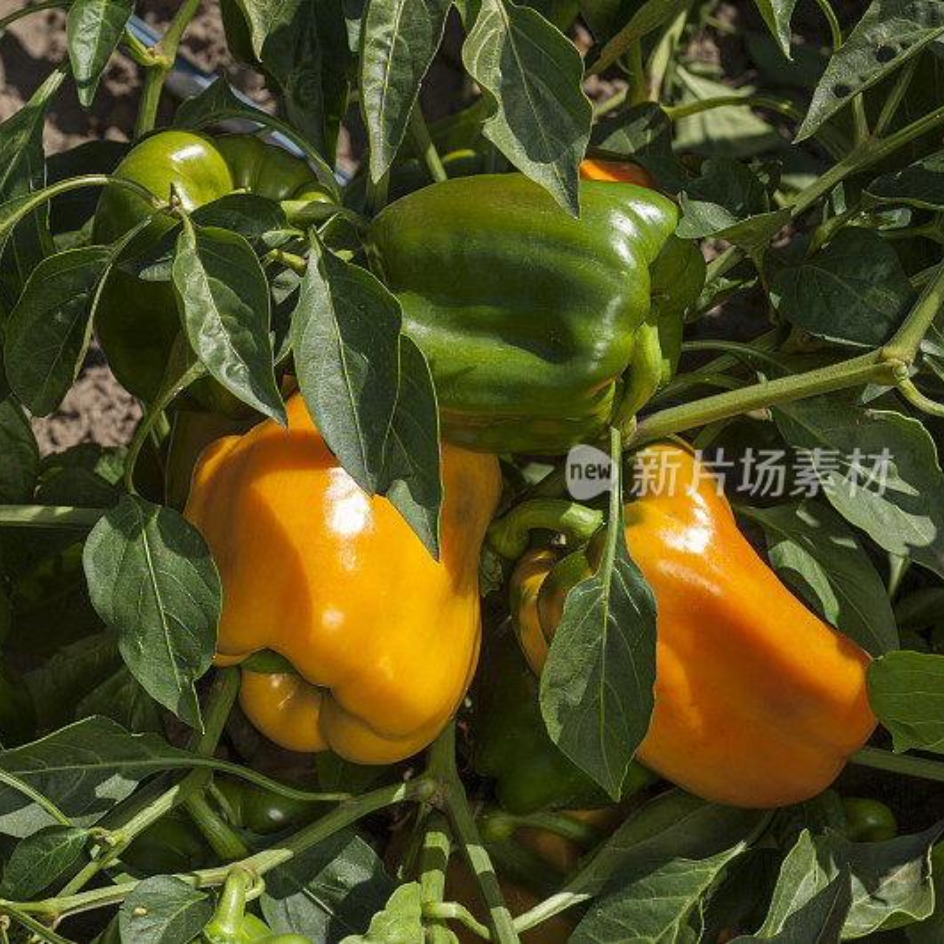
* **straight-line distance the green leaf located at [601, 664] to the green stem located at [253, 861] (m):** 0.112
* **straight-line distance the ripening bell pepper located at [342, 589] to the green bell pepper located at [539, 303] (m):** 0.094
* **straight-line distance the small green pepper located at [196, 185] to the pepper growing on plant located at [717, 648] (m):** 0.195
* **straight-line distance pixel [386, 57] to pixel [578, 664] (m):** 0.160
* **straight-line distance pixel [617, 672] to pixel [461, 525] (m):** 0.076
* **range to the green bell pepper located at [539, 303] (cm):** 54.8
